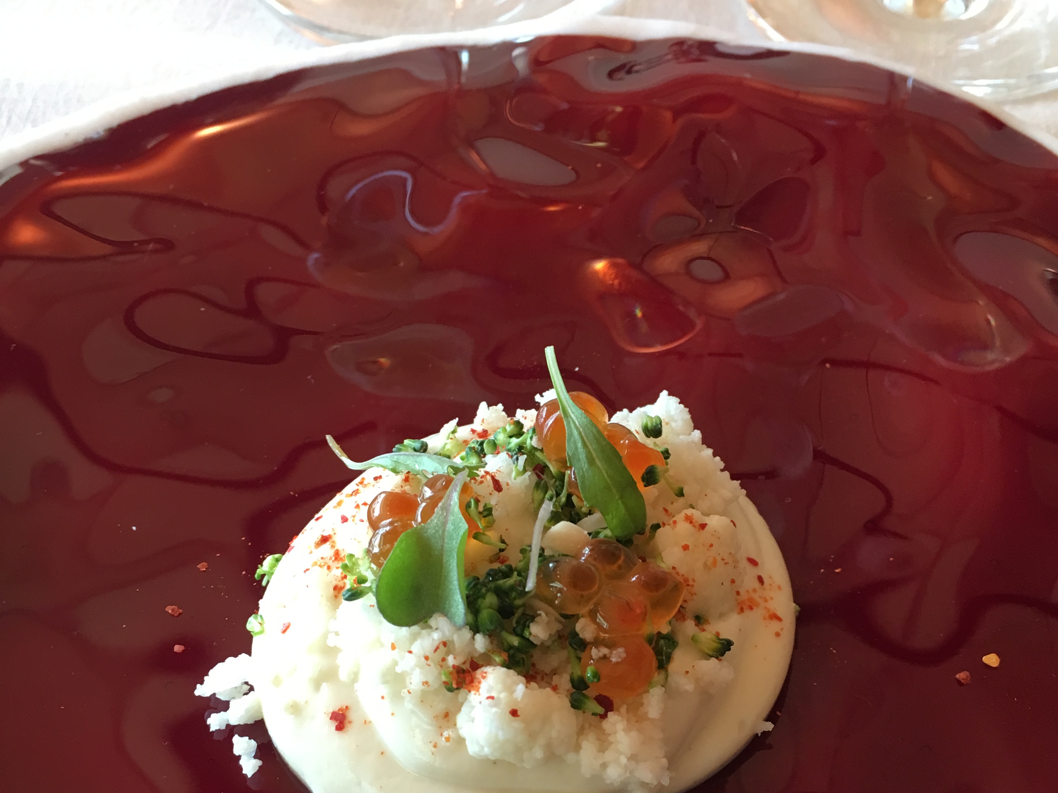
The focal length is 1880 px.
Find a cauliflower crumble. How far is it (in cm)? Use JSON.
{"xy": [544, 693], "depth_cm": 22.9}
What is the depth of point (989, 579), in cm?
25.4
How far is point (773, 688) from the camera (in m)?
0.25
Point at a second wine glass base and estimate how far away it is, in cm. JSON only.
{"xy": [942, 8], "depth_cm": 33.4}
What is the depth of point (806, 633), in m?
0.25
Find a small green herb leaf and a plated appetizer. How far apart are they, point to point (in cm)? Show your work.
Small green herb leaf: at (599, 466), depth ≈ 23.0 cm
Plated appetizer: at (516, 631), depth ≈ 23.3 cm
Gap across the image ≈ 2.3 cm
Depth gap = 23.3 - 23.0 = 0.3 cm
Total distance = sqrt(gap across the image^2 + depth gap^2) = sqrt(2.3^2 + 0.3^2) = 2.3 cm
